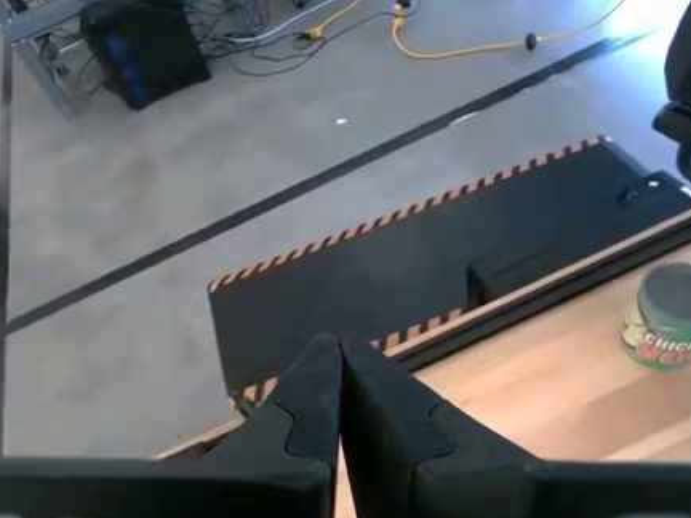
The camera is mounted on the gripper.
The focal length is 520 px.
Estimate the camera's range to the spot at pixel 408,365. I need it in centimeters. Close to 56cm.
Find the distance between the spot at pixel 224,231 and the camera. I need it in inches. The depth is 78in.
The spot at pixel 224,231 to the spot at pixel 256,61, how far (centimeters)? It comes to 121cm.
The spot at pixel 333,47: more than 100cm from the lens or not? Yes
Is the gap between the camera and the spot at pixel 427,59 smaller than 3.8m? Yes
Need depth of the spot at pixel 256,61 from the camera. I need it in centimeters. The spot at pixel 256,61 sits about 273cm away.
